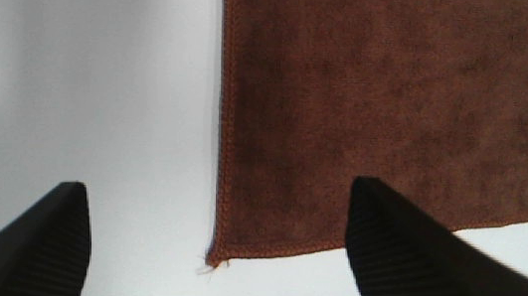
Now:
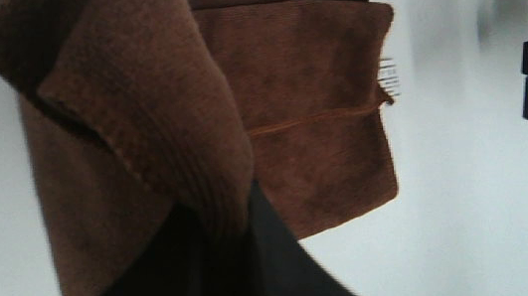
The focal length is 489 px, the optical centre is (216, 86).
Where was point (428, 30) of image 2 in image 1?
out of view
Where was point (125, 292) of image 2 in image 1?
on the gripper
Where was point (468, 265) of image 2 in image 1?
out of view
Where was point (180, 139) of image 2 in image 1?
moved
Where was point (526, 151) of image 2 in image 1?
out of view
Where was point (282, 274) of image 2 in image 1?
on the gripper
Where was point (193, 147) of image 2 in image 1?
moved
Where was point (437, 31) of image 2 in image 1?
out of view
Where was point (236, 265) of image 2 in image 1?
on the gripper
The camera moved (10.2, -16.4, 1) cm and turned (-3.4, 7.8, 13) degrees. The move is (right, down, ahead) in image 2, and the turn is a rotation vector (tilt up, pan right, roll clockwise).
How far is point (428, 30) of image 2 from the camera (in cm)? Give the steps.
Match in image 1: out of view, so can't triangulate
Depth by eye ≈ 33.3 cm
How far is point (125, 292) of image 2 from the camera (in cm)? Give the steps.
Match in image 1: it moves with the camera, so can't triangulate
Depth by eye ≈ 7.2 cm
